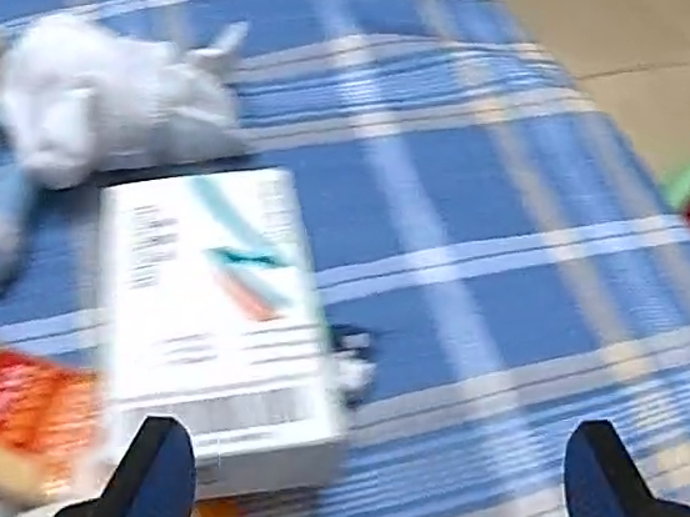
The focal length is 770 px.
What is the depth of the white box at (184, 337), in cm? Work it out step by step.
True size ≈ 5.0 cm
Edges: (105, 345), (326, 323)
Apparent size = sqrt((326 - 105)^2 + (345 - 323)^2) = 222 px
Distance from the camera = focal length * true size / apparent size = 770 * 5.0 / 222 = 17.3 cm
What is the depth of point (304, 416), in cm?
15.2
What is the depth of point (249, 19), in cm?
30.0
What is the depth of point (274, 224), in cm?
19.4
